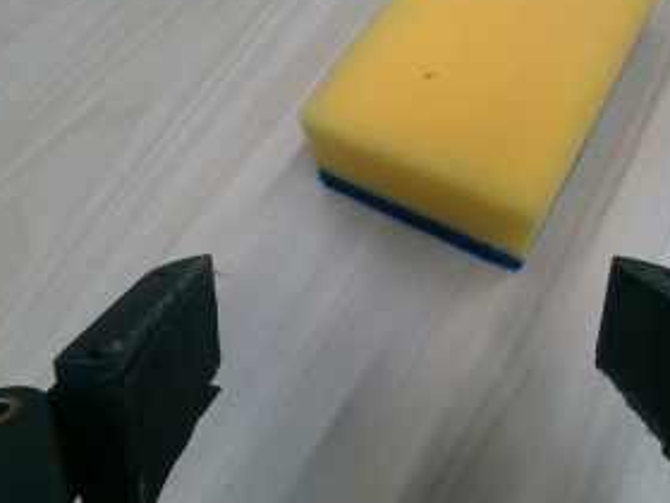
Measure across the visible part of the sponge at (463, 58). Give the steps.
Actual size ~ 6.8 cm
Edges: (377, 15), (593, 123)
Apparent size = sqrt((593 - 377)**2 + (123 - 15)**2) = 241 px
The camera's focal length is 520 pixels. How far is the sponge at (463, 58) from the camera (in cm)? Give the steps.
Depth = focal length * actual size / apparent size = 520 * 6.8 / 241 = 14.7 cm
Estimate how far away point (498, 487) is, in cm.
12.9
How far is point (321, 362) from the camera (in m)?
0.15
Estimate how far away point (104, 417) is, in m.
0.07
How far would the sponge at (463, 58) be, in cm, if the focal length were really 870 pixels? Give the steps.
Depth = focal length * actual size / apparent size = 870 * 6.8 / 241 = 24.5 cm
